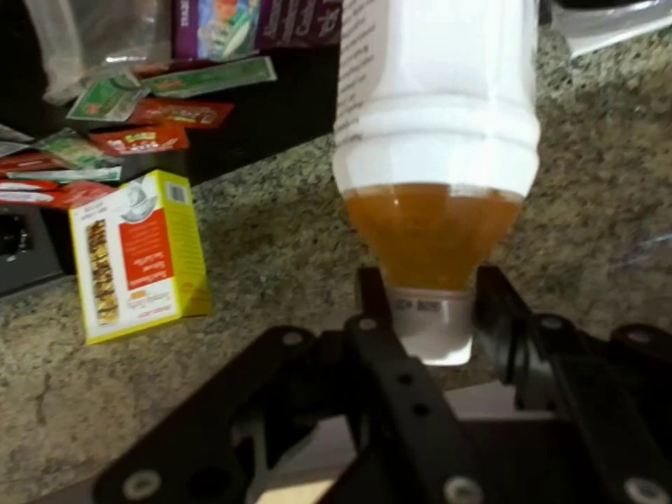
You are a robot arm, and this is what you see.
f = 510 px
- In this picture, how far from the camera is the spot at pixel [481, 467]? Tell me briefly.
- The depth of the spot at pixel [481, 467] is 0.075m.
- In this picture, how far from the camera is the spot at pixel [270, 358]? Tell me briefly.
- The depth of the spot at pixel [270, 358] is 0.112m.
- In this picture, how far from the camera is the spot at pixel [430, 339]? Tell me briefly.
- The depth of the spot at pixel [430, 339] is 0.157m.
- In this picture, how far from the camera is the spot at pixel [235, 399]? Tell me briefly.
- The depth of the spot at pixel [235, 399] is 0.098m.
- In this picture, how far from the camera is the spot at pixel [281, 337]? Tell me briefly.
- The depth of the spot at pixel [281, 337] is 0.119m.
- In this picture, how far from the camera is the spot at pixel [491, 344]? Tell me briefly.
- The depth of the spot at pixel [491, 344] is 0.151m.
